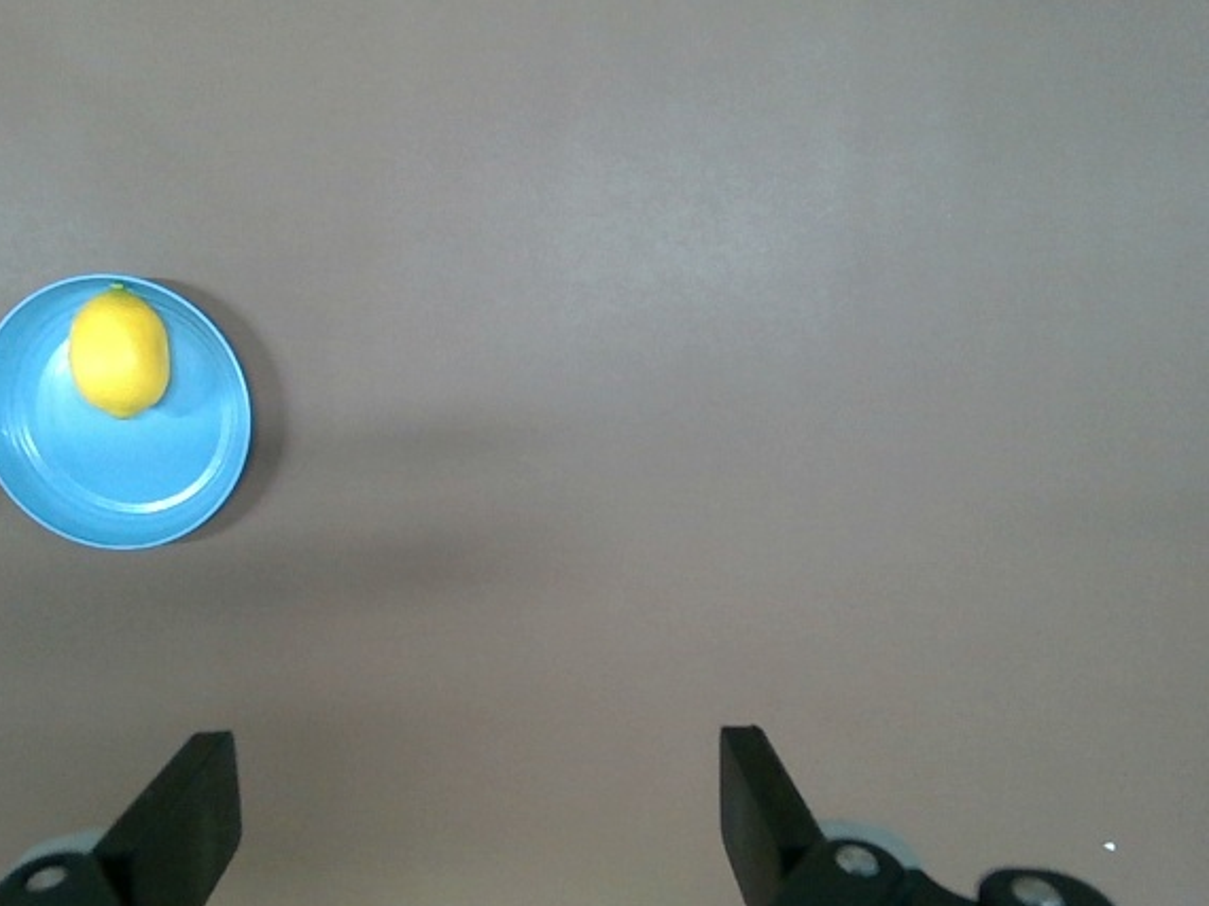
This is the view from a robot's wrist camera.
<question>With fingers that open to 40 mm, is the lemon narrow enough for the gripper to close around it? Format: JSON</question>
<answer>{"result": false}</answer>
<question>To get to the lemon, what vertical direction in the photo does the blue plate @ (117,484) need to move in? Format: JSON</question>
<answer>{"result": "up"}</answer>
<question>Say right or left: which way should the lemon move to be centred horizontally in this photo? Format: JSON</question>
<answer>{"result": "right"}</answer>
